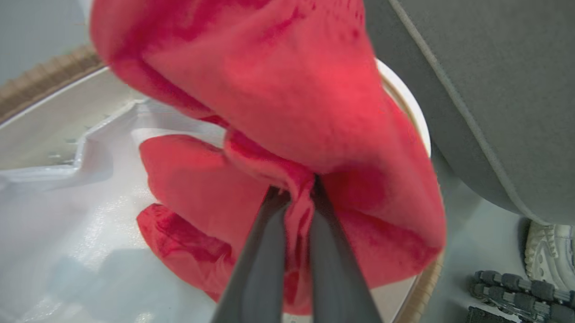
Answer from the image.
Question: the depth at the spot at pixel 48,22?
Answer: 24.6 cm

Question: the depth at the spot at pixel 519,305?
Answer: 25.7 cm

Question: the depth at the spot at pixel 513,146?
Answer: 22.7 cm

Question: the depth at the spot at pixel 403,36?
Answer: 25.7 cm

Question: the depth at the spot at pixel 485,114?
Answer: 23.3 cm

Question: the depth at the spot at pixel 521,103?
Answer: 20.4 cm

